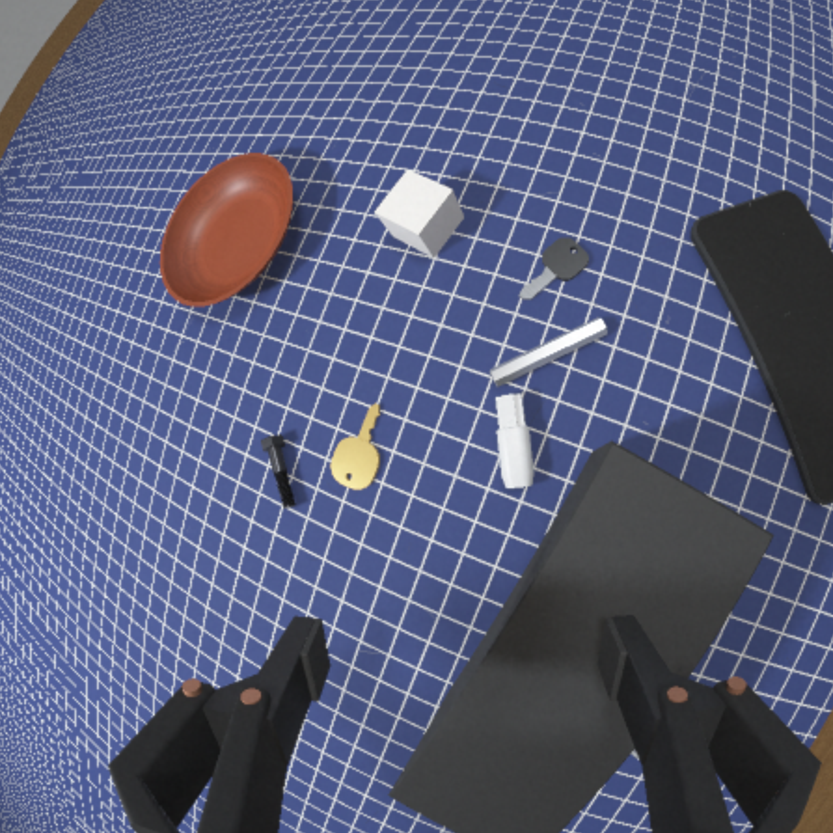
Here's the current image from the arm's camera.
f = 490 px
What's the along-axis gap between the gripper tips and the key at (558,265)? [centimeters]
approximately 13.8 cm

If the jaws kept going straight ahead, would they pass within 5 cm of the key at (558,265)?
no

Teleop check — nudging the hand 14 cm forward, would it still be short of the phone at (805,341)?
no

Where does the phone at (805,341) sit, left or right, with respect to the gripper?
right

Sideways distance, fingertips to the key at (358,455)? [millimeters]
left 53 mm

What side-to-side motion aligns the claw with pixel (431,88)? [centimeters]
left 2.0 cm

